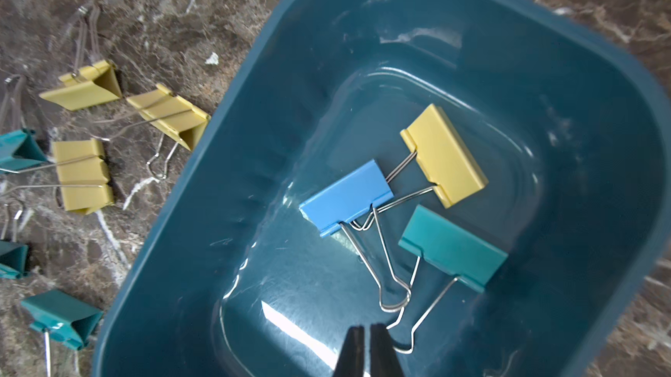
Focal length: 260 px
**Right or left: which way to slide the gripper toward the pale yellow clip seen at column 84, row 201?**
left

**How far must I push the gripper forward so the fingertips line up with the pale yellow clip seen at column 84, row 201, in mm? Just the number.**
106

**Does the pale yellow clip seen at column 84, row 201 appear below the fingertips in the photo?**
no

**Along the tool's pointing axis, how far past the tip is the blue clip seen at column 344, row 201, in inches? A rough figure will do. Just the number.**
3

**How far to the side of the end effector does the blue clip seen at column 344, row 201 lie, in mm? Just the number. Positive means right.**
-12

